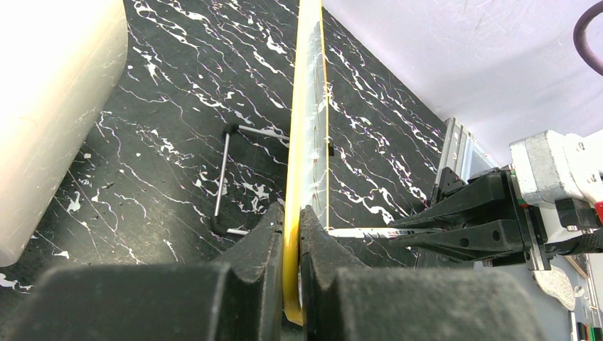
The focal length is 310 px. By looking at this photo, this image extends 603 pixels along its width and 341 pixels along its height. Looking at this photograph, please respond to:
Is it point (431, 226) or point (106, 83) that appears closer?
point (106, 83)

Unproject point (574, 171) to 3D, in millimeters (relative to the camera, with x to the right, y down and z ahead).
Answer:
(155, -1, 169)

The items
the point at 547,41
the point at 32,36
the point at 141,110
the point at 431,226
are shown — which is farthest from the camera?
the point at 547,41

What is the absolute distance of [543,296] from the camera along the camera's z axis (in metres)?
0.650

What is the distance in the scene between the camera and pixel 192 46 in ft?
1.489

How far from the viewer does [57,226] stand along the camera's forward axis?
28.1 centimetres

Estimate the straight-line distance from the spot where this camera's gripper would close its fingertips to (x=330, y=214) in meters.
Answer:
0.309

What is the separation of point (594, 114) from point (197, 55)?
80.1 cm

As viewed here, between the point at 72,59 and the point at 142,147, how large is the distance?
194 mm

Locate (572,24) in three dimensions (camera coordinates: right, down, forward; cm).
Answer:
(50.6, -27.3, 55.5)

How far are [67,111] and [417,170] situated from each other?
22.61 inches

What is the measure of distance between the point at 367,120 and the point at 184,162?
366mm

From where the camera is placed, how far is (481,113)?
739 millimetres

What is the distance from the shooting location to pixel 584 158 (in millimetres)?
176

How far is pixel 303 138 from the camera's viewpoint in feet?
0.476

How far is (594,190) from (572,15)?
583 millimetres

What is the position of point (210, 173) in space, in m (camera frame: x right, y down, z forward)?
(-0.106, 0.000, 0.383)

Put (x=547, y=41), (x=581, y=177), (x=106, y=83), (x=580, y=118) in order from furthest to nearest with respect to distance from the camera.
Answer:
(x=580, y=118)
(x=547, y=41)
(x=106, y=83)
(x=581, y=177)

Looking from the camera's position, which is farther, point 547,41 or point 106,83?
point 547,41

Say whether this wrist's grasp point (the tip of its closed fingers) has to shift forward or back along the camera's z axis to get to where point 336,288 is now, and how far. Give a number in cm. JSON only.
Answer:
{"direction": "back", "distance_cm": 11.3}

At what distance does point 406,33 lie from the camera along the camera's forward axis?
687mm

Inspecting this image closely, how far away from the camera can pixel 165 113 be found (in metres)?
0.386

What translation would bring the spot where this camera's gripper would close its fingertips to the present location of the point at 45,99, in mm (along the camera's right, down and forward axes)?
(-126, -56, 7)

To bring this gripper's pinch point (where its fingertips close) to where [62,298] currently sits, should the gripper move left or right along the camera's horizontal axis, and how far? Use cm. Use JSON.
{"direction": "left", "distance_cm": 2.1}

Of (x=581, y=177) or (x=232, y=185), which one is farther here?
(x=232, y=185)

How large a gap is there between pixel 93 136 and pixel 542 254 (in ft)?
1.387

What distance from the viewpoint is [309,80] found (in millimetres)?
165
